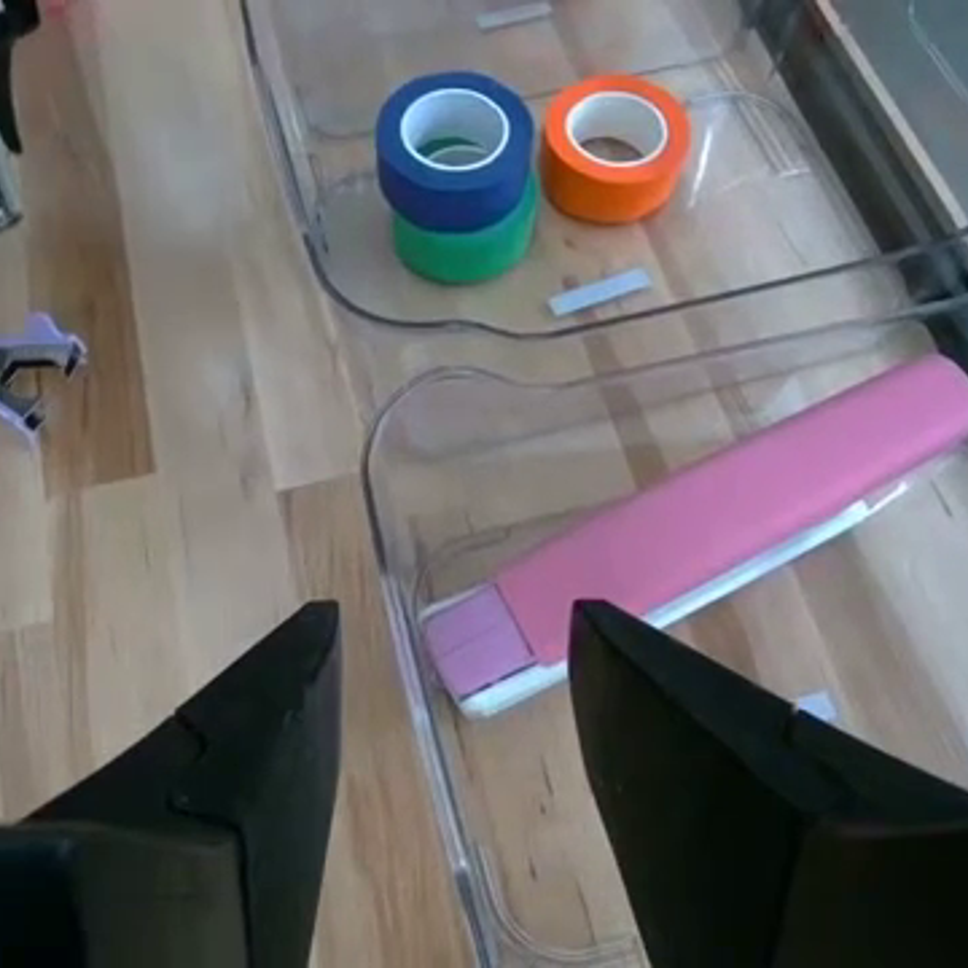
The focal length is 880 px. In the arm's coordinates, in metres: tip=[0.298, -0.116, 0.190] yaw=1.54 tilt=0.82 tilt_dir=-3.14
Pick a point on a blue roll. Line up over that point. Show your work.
Blue roll: pixel (455, 130)
Where the gripper would land: (439, 813)
Offset right in the image ≈ 0.012 m
Offset up in the image ≈ 0.252 m
Image right, in the arm's axes = (cos(yaw), sin(yaw)) = (cos(1.54), sin(1.54)) = (0.031, 1.000)
Image up, in the arm's axes = (-sin(yaw), cos(yaw)) = (-1.000, 0.031)
Move = offset right * image right + offset up * image up = 0.012 * (0.031, 1.000) + 0.252 * (-1.000, 0.031) = (-0.252, 0.020) m
Target = tip + move = (0.298, -0.116) + (-0.252, 0.020) = (0.046, -0.096) m
Length of the move = sqrt((-0.252)^2 + 0.020^2) = 0.253 m
Already lined up (within 0.02 m)? 0.253 >= 0.02, so no
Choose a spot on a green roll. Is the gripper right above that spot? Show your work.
Green roll: pixel (450, 256)
Where the gripper would land: (439, 813)
Offset right in the image ≈ 0.010 m
Offset up in the image ≈ 0.210 m
Image right, in the arm's axes = (cos(yaw), sin(yaw)) = (cos(1.54), sin(1.54)) = (0.031, 1.000)
Image up, in the arm's axes = (-sin(yaw), cos(yaw)) = (-1.000, 0.031)
Move = offset right * image right + offset up * image up = 0.010 * (0.031, 1.000) + 0.210 * (-1.000, 0.031) = (-0.210, 0.017) m
Target = tip + move = (0.298, -0.116) + (-0.210, 0.017) = (0.088, -0.099) m
Length of the move = sqrt((-0.210)^2 + 0.017^2) = 0.211 m
Lined up (within 0.02 m)? 0.211 >= 0.02, so no
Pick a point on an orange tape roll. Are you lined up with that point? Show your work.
Orange tape roll: pixel (611, 108)
Where the gripper would land: (439, 813)
Offset right in the image ≈ 0.081 m
Offset up in the image ≈ 0.284 m
Image right, in the arm's axes = (cos(yaw), sin(yaw)) = (cos(1.54), sin(1.54)) = (0.031, 1.000)
Image up, in the arm's axes = (-sin(yaw), cos(yaw)) = (-1.000, 0.031)
Move = offset right * image right + offset up * image up = 0.081 * (0.031, 1.000) + 0.284 * (-1.000, 0.031) = (-0.281, 0.090) m
Target = tip + move = (0.298, -0.116) + (-0.281, 0.090) = (0.017, -0.026) m
Length of the move = sqrt((-0.281)^2 + 0.090^2) = 0.295 m
Lined up (within 0.02 m)? 0.295 >= 0.02, so no
